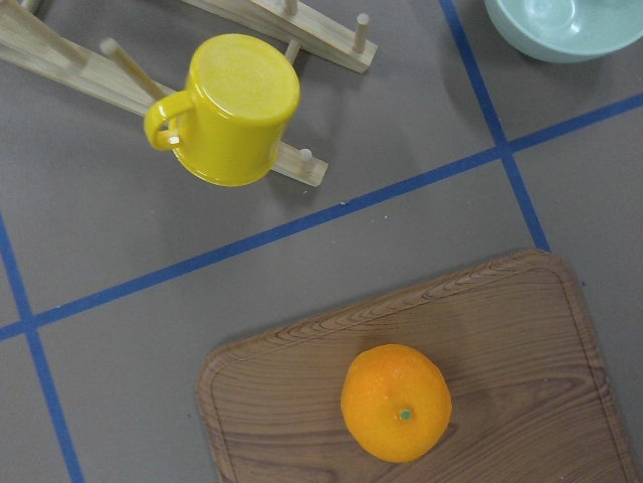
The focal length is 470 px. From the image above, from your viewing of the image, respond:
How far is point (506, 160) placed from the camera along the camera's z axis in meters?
0.371

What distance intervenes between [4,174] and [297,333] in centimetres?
26.8

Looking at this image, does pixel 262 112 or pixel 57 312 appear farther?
pixel 57 312

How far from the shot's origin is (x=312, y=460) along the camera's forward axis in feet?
1.131

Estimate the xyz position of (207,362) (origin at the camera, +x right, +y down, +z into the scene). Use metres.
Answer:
(-0.086, 0.090, 0.352)

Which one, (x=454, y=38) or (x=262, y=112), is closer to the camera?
(x=262, y=112)

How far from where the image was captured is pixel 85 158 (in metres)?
0.373

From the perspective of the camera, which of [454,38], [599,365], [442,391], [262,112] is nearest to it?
[262,112]

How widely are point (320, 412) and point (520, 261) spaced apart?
189 mm

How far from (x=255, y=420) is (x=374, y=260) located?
150mm

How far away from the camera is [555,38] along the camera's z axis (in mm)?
367

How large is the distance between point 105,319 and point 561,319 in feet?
1.147

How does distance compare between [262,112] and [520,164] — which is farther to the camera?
[520,164]

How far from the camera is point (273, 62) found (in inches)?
10.98

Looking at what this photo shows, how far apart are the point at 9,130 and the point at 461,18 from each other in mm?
377

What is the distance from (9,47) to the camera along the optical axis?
34.2 cm

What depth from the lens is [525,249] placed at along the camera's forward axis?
365 mm

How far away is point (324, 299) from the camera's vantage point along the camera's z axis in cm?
36.5

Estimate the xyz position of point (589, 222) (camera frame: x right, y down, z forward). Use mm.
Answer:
(211, -16, 367)

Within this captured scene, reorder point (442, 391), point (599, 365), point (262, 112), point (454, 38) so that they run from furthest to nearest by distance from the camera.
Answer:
point (454, 38) > point (599, 365) > point (442, 391) > point (262, 112)

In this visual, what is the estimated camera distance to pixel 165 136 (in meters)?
0.287

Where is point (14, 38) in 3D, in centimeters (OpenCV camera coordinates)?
(-21.1, -14.1, 31.9)

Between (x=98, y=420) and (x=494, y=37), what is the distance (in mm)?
436
